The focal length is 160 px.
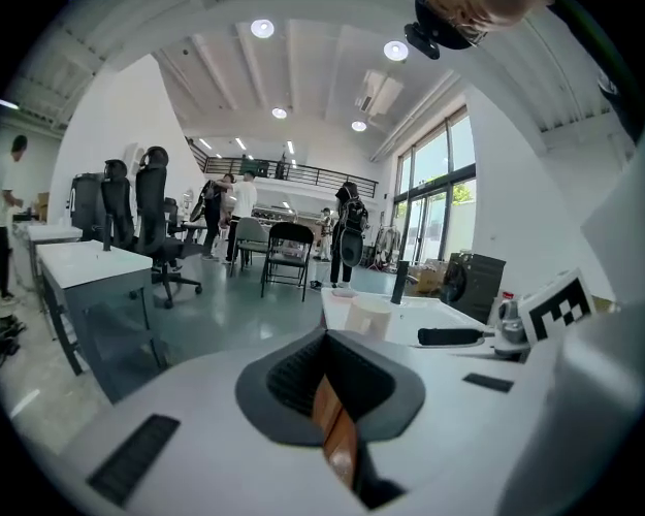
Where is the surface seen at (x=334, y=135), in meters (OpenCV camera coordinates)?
(0.501, -4.995, 5.354)

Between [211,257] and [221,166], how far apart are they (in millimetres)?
4903

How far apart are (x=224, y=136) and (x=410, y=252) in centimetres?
815.0

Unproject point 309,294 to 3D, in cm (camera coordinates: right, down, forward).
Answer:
(-15.7, 43.0, 178.8)

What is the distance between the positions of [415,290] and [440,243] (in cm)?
143.5

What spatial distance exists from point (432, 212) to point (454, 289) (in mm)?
2658

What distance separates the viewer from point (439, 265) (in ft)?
7.861

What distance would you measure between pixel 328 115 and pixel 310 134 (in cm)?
109.0

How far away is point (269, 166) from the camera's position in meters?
5.545

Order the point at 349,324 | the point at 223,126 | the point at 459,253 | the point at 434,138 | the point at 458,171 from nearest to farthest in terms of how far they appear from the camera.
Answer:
the point at 349,324 → the point at 459,253 → the point at 458,171 → the point at 434,138 → the point at 223,126

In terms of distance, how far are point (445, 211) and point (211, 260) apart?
4.807m

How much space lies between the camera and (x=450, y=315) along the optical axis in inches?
20.25

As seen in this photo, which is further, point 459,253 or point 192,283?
point 459,253

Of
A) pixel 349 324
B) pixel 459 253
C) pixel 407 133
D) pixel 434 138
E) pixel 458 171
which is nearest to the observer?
pixel 349 324

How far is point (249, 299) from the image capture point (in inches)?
53.93

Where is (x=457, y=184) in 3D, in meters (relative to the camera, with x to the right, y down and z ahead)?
(2.970, -1.617, 2.576)

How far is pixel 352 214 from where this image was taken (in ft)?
6.081

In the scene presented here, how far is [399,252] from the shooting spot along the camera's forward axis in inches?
175.05

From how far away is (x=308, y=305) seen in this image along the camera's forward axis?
1486mm

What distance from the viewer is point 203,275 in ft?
5.442

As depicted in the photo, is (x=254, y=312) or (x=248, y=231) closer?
(x=254, y=312)

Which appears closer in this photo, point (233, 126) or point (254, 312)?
point (254, 312)

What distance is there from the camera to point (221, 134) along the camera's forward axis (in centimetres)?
473.9
